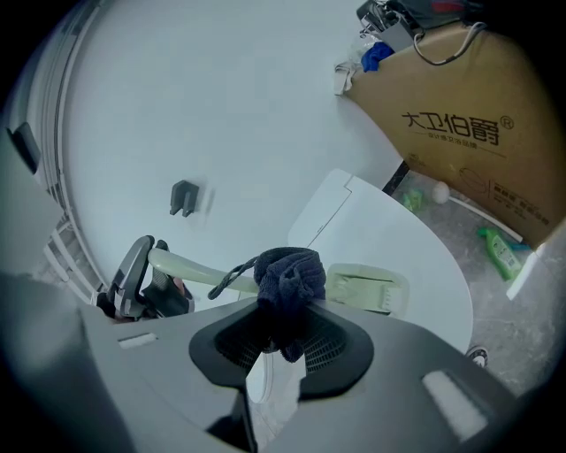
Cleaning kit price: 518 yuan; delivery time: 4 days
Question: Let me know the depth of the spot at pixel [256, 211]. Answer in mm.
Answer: 722 millimetres.

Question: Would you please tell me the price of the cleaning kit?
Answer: The cleaning kit costs 518 yuan.

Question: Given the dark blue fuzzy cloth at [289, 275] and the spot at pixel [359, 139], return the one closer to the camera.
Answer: The dark blue fuzzy cloth at [289, 275].

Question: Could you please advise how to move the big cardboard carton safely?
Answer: Clear away the items on and around it first, then support it from underneath while keeping it steady.

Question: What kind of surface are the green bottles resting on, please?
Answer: A grey floor

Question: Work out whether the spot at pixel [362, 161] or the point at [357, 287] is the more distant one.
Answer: The spot at pixel [362, 161].

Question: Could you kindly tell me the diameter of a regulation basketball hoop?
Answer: A regulation basketball hoop is 18 inches, or about 46 centimetres, in diameter.

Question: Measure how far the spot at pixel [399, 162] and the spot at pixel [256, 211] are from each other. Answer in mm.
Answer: 898 millimetres.

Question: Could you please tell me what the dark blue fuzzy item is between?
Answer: The gripper's two black jaws

